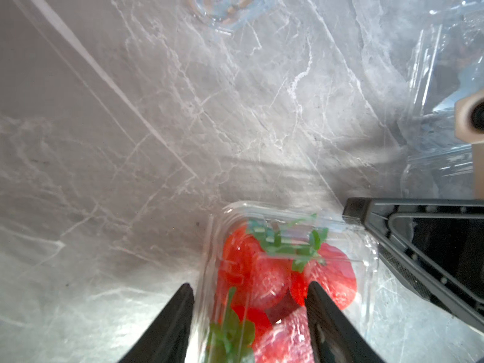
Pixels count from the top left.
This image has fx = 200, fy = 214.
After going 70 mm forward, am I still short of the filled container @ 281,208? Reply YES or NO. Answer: NO.
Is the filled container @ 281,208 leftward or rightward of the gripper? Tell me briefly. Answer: I'm going with right.
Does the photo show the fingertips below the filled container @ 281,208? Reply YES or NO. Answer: YES.
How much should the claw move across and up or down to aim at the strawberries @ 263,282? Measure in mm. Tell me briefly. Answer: Shift 4 mm right and 10 mm up.
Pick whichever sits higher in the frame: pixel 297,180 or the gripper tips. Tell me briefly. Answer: In the frame, pixel 297,180 appears higher than the gripper tips.
